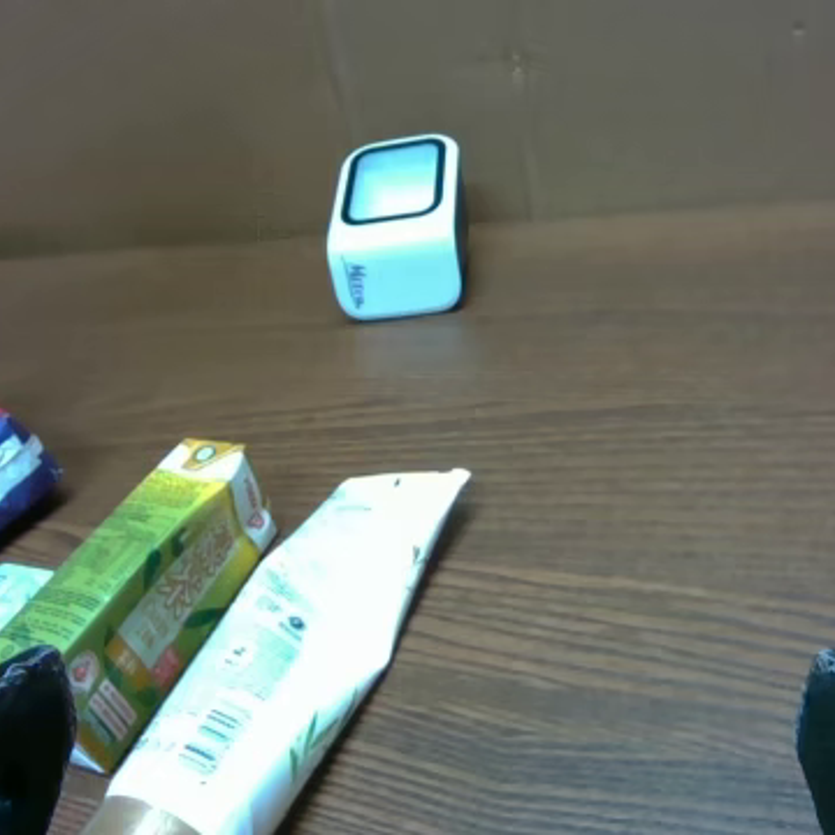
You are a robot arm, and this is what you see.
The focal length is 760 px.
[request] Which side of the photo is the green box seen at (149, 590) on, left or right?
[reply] left
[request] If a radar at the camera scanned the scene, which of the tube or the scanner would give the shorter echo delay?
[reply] the tube
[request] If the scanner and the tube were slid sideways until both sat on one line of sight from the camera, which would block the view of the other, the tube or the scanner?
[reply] the tube
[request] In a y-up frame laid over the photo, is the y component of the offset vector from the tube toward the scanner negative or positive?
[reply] positive
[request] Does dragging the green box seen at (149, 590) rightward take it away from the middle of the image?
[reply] no
